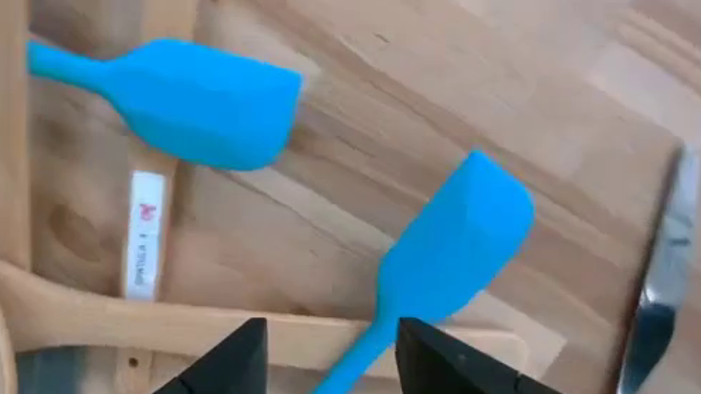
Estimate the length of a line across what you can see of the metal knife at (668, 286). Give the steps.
True size: about 1.8 cm
Endpoints: (642, 280), (686, 291)
Size in pixels = sqrt((686 - 642)^2 + (291 - 280)^2) = 45 px
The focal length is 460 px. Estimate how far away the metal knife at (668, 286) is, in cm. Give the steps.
Distance = focal length * true size / size in pixels = 460 * 1.8 / 45 = 18.4 cm
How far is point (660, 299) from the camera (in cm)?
18.5
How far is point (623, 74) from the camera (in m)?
0.17
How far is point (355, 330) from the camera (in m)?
0.19
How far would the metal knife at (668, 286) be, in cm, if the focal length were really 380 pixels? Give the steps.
Distance = focal length * true size / size in pixels = 380 * 1.8 / 45 = 15.2 cm
